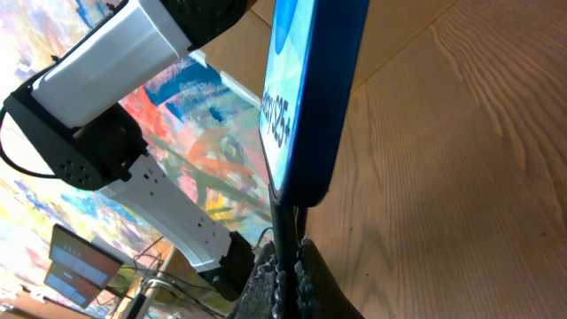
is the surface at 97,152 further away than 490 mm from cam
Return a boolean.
false
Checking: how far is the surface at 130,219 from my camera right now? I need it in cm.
166.2 cm
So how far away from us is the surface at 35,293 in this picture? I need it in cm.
272.8 cm
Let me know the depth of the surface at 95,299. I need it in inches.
86.8 in
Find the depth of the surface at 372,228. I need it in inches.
17.7 in
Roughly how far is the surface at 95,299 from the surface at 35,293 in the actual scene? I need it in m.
1.066 m
